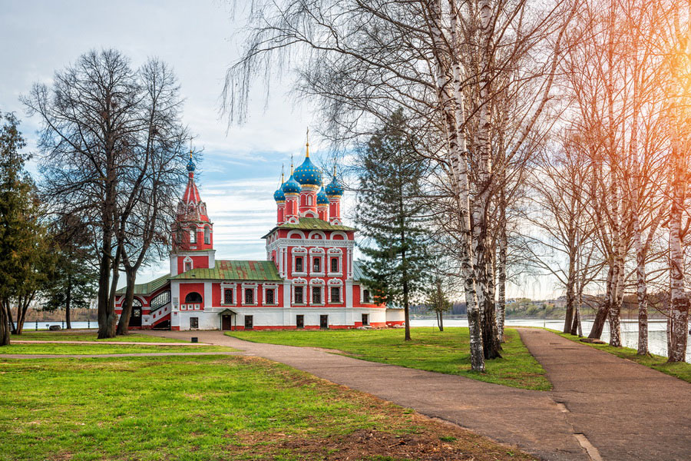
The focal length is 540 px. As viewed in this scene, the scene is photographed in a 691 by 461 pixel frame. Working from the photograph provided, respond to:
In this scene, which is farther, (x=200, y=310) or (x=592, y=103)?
(x=200, y=310)

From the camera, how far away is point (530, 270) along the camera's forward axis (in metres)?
30.3

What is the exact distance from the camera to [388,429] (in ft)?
22.6

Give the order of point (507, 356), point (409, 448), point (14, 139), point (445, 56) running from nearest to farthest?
point (409, 448), point (445, 56), point (507, 356), point (14, 139)

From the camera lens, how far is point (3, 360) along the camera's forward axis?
16.3 metres

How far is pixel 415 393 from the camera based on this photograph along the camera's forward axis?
9.88 metres

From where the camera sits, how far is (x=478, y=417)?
25.2 ft

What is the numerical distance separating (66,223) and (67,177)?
2435 mm

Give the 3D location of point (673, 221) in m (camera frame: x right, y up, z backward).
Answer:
(8.83, 0.24, -14.62)

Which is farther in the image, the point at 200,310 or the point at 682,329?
the point at 200,310

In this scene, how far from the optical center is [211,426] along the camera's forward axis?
7.45m

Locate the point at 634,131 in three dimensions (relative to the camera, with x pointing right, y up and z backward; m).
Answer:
(8.89, 3.03, -16.72)

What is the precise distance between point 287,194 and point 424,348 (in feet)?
98.1

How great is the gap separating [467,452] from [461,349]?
17664 mm

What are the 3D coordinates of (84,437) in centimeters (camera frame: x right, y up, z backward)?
(-334, -265, -695)

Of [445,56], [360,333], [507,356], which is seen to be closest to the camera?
[445,56]

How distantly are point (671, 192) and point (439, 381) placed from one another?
29.1 feet

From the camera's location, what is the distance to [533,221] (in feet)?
97.8

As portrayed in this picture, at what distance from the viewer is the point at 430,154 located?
46.5ft

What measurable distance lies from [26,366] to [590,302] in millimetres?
26766

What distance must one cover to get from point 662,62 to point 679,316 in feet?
22.4

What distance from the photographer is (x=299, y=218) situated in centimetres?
4997

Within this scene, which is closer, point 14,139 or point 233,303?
point 14,139
